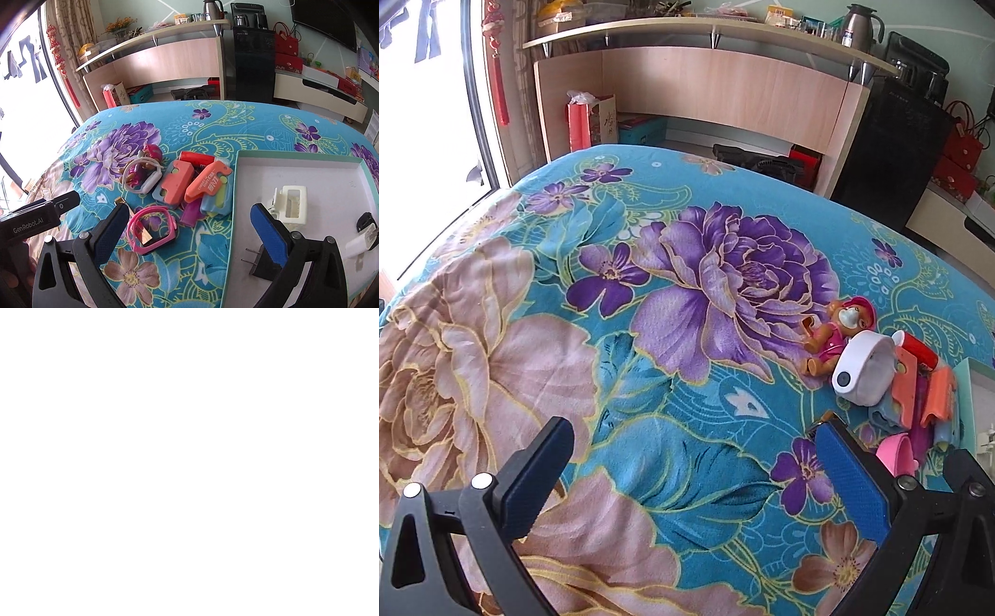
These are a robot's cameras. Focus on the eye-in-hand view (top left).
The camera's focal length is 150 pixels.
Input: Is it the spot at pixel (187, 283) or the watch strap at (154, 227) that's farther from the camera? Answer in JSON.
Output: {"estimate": "watch strap at (154, 227)"}
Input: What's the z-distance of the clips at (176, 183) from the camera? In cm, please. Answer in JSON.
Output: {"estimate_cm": 19.0}
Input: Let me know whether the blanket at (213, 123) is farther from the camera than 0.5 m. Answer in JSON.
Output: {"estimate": false}
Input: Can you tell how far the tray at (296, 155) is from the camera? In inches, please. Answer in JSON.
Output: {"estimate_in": 6.9}
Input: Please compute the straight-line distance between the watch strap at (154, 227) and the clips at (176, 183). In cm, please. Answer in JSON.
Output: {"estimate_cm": 6.6}
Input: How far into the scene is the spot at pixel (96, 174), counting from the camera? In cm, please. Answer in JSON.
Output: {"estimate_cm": 25.0}
